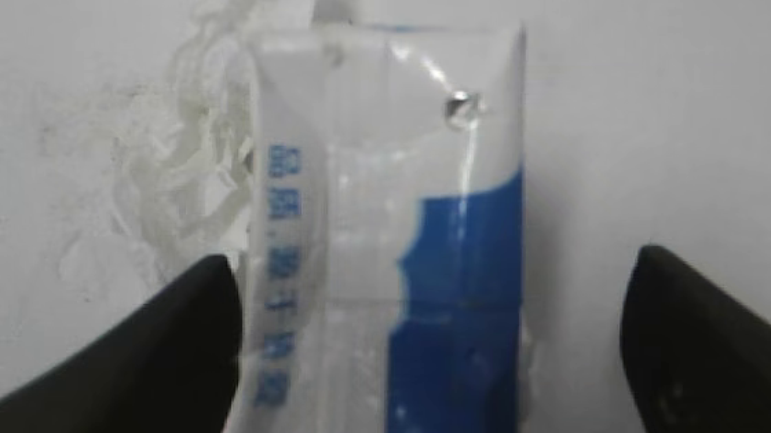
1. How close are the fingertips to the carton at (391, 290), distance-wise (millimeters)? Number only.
47
